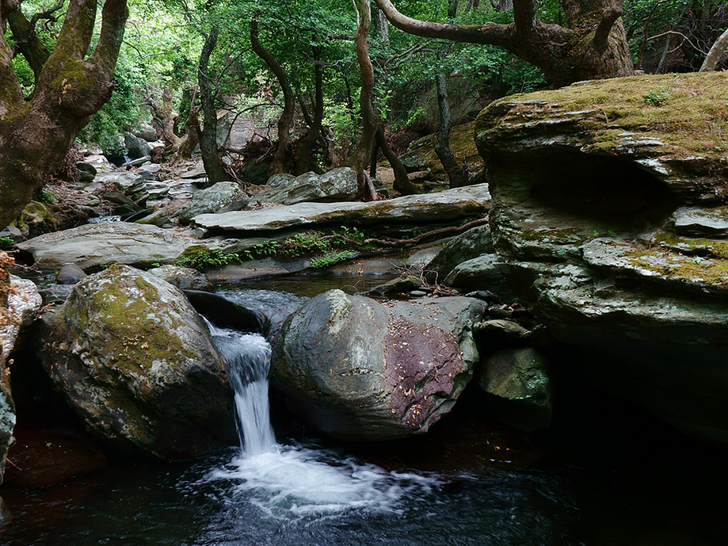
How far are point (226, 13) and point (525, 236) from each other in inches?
428

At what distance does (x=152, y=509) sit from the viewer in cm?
498

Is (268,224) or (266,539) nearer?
(266,539)

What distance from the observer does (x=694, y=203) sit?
457cm

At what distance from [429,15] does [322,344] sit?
12.4 m

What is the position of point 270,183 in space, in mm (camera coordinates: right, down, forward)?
(-2669, -2572, 16152)

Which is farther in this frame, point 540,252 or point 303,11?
point 303,11

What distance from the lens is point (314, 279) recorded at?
31.5 feet

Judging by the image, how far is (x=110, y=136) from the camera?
73.0 feet

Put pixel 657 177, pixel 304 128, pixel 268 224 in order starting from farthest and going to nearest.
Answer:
pixel 304 128 → pixel 268 224 → pixel 657 177

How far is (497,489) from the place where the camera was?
17.8ft

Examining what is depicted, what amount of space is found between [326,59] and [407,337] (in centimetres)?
1041

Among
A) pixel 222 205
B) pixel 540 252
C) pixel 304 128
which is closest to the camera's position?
pixel 540 252

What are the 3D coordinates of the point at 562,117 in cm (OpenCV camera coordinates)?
(179, -141, 518)

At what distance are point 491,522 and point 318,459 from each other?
1819 millimetres

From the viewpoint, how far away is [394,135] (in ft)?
66.3

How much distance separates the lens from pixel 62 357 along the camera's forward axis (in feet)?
18.1

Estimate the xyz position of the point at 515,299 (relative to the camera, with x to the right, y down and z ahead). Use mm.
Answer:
(1790, 295, 6901)

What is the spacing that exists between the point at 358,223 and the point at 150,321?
595 cm

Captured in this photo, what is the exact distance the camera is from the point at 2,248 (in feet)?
31.6

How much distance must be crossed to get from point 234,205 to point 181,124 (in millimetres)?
16484

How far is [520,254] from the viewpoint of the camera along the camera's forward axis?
5613 millimetres

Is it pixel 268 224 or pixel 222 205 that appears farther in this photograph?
pixel 222 205
